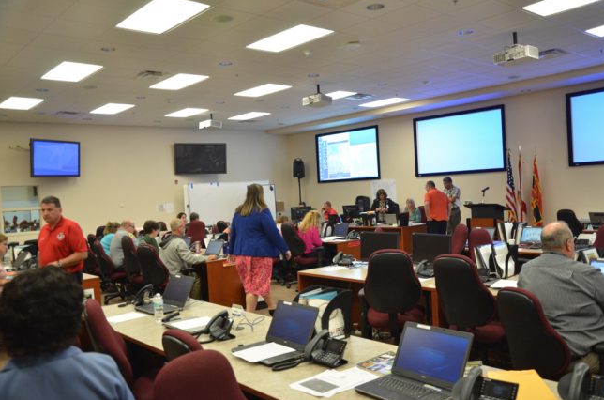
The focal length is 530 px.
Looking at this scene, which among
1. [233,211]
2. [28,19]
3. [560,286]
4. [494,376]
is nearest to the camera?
[494,376]

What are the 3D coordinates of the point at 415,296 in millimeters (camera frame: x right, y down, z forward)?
(924, 779, 4276)

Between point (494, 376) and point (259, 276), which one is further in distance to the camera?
point (259, 276)

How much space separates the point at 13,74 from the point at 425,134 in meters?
9.02

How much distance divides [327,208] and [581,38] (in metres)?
6.41

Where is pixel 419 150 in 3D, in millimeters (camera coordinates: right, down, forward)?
(2937, -1229, 13159)

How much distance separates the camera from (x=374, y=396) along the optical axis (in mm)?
2208

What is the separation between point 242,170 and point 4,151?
634 cm

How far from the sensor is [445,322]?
14.9 ft

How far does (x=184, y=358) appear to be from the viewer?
193 cm

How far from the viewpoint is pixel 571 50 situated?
8001 mm

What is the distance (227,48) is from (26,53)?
249 cm

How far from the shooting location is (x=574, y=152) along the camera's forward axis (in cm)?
1046

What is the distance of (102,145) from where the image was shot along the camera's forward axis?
1292 centimetres

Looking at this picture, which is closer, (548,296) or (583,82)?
(548,296)

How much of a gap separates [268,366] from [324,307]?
0.50 metres

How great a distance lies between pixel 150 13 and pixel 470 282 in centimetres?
416

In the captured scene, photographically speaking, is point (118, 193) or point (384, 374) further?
point (118, 193)

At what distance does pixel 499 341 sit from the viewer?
12.6ft

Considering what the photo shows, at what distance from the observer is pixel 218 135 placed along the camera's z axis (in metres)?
15.1

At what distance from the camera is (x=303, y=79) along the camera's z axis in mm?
9016

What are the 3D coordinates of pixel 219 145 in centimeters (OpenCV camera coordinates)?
(-232, -155, 1490)

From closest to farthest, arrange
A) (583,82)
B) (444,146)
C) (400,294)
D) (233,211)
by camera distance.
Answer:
(400,294) → (583,82) → (444,146) → (233,211)
